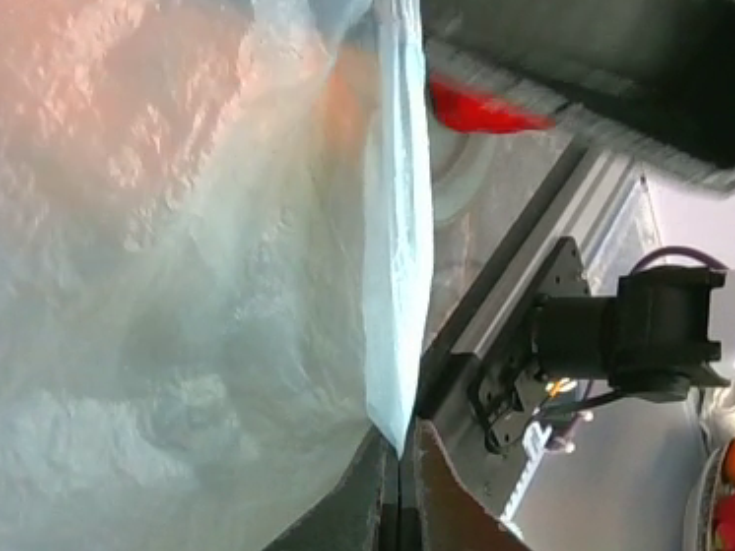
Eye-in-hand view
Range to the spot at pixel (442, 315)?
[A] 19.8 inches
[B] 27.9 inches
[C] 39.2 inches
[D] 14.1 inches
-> A
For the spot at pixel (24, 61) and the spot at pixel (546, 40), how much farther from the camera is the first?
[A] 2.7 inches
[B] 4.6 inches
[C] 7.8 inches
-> C
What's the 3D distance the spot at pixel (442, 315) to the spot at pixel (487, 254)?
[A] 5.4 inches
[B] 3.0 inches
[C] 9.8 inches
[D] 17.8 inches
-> B
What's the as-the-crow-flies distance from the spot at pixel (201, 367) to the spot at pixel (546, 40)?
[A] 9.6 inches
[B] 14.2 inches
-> A
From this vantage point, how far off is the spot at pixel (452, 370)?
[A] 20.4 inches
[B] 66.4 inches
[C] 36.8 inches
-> A
